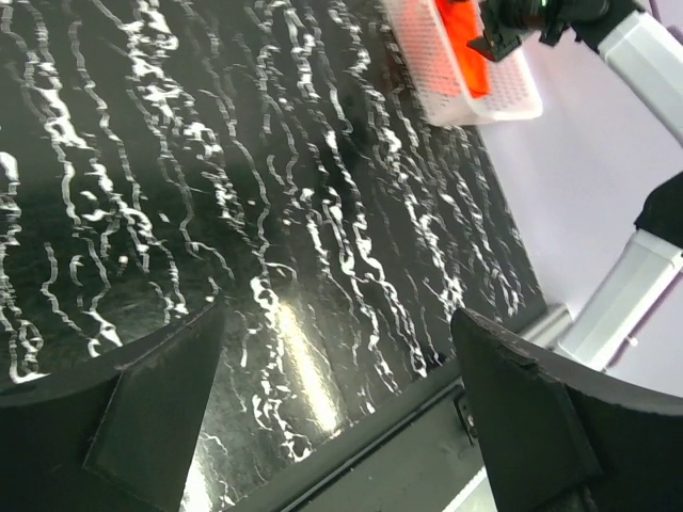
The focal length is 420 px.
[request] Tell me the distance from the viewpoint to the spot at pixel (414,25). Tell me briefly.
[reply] Roughly 70.4 centimetres from the viewpoint.
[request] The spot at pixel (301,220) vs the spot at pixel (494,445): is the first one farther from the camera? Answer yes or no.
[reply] Yes.
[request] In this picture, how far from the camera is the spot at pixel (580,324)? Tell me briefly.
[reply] Estimated at 52.4 centimetres.
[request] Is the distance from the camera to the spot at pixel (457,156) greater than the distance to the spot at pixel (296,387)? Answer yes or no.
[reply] Yes.
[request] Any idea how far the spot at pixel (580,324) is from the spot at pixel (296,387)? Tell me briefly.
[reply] roughly 36.3 centimetres
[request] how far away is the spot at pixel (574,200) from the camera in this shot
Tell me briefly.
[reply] About 79.7 centimetres from the camera.
